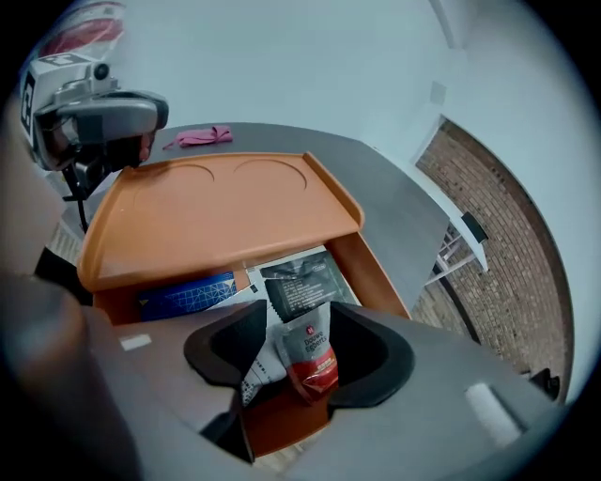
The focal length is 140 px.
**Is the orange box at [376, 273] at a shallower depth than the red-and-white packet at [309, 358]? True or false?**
False.

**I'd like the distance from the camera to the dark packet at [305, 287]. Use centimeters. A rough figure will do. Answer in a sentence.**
The camera is separated from the dark packet at [305, 287] by 14 cm.

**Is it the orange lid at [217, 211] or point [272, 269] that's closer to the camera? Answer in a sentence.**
Of point [272, 269] and the orange lid at [217, 211], the one nearer the lens is the orange lid at [217, 211].

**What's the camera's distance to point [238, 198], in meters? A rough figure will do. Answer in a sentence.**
Measured from the camera, point [238, 198] is 0.11 m away.

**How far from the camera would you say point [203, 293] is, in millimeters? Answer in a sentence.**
The depth of point [203, 293] is 110 mm.

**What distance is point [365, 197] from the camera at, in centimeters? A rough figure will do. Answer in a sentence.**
Looking through the camera, point [365, 197] is about 33 cm away.

